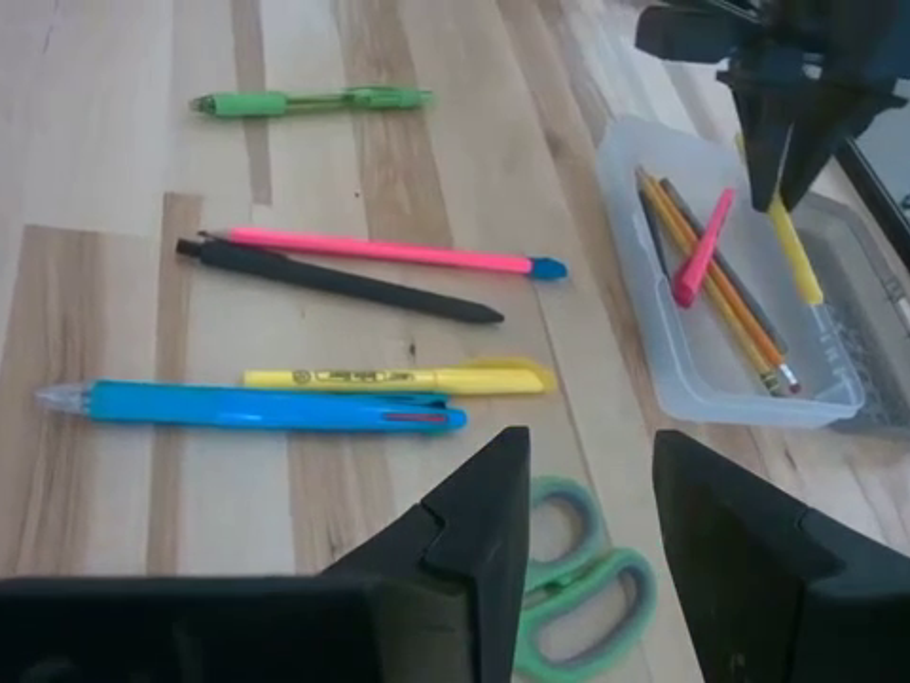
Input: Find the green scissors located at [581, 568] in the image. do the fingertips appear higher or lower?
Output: higher
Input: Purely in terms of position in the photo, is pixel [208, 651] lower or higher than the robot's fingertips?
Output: lower
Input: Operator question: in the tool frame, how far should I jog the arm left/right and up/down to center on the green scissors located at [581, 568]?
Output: right by 8 mm / down by 121 mm
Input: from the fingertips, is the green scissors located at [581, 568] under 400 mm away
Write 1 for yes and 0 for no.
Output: 1
